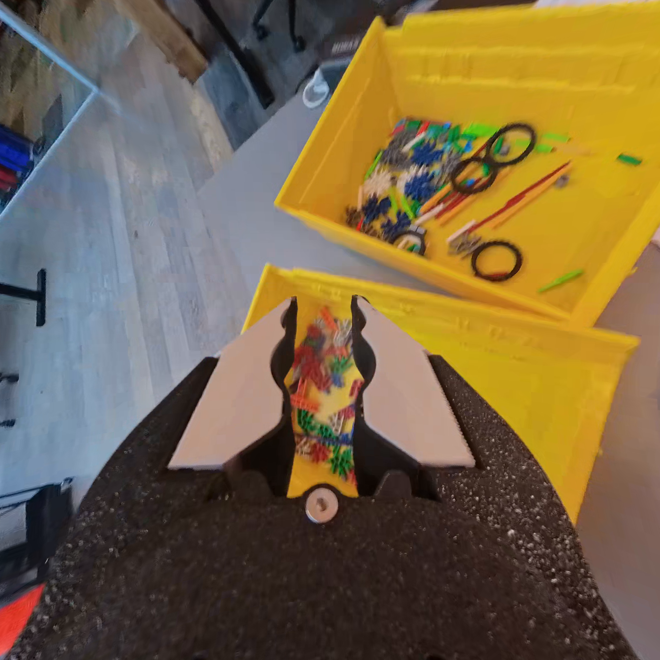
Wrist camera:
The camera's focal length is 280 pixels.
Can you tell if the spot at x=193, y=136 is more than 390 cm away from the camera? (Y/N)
N.
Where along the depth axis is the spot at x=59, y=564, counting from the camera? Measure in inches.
1.9 in.
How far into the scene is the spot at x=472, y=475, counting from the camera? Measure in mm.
61 mm.
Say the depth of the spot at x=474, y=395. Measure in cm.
8.1 cm.
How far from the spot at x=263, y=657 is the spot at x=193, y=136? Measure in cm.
238.1 cm.
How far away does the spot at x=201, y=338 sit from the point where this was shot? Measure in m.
1.445 m.
